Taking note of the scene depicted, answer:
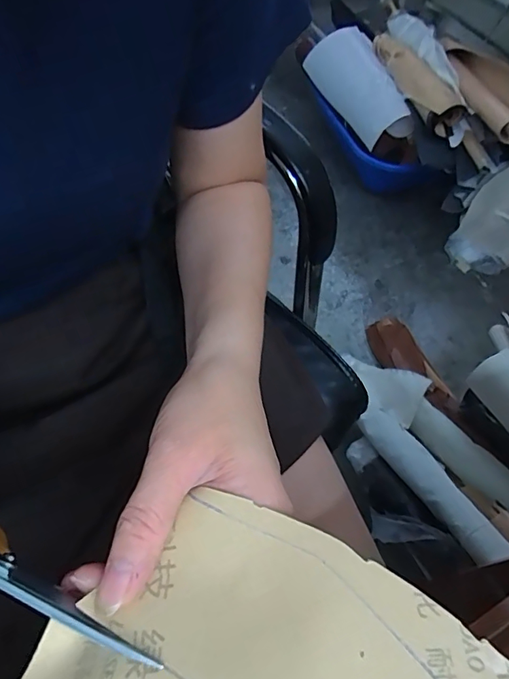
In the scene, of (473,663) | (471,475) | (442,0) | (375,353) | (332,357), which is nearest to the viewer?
(473,663)

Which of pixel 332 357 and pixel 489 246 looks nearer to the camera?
pixel 332 357

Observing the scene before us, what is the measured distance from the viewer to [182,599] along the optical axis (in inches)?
6.71

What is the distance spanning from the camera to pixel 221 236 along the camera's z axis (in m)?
0.328

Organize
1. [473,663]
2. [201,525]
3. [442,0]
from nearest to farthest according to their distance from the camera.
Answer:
[473,663] < [201,525] < [442,0]

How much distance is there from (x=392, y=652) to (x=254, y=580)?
4.9 centimetres

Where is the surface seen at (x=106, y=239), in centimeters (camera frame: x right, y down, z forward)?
(-11.2, -7.6, 35.2)

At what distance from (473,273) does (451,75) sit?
1.608 feet

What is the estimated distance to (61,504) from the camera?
1.075 ft

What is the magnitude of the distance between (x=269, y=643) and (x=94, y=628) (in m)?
0.062

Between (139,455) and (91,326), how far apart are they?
4.32 inches

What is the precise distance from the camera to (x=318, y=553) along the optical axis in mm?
169

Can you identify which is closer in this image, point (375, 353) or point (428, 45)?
point (375, 353)

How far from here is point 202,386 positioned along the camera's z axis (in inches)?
8.27

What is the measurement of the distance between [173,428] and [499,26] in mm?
1956

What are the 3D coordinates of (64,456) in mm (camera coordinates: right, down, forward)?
(-139, 86, 341)

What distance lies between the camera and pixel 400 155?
47.29 inches

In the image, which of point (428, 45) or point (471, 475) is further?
point (428, 45)

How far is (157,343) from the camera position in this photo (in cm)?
38.5

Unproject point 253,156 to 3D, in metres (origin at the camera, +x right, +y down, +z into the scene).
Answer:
(-0.001, -0.141, 0.360)

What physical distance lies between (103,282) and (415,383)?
2.125ft

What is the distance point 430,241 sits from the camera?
4.187 ft

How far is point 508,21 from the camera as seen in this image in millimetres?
1540
